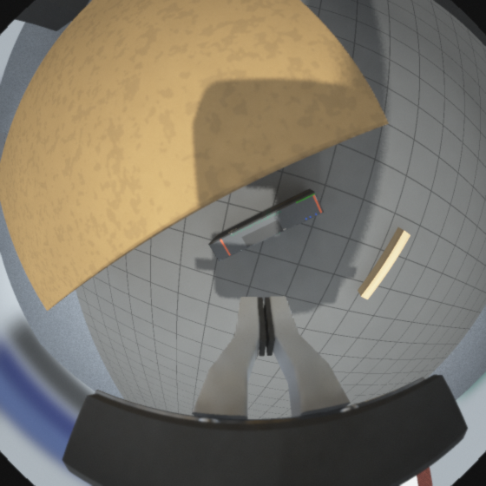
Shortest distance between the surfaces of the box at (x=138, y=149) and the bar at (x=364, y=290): 3 inches
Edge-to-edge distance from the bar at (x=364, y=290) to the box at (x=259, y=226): 3 inches
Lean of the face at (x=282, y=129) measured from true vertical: 90°
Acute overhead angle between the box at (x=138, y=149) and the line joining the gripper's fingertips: 27°
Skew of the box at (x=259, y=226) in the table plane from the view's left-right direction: 29°
